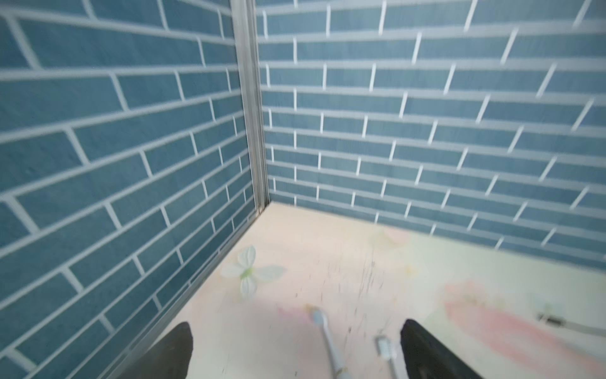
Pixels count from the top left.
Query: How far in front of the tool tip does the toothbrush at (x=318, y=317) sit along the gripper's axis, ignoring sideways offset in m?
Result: 0.149m
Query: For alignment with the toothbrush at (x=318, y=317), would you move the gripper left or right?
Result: right
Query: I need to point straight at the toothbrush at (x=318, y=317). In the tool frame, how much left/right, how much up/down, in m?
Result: right by 0.034m and down by 0.199m
